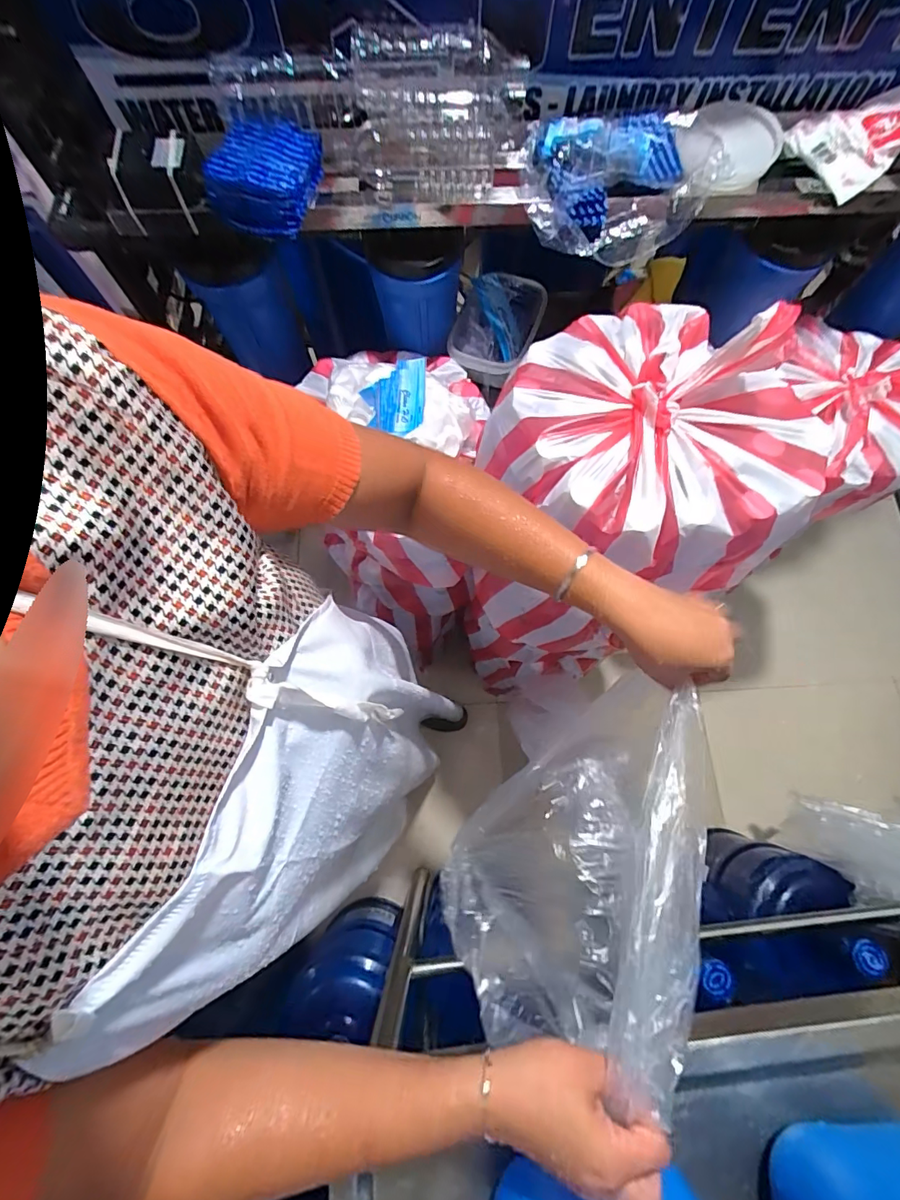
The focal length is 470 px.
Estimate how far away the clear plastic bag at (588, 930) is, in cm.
45.0
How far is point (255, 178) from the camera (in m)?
0.52
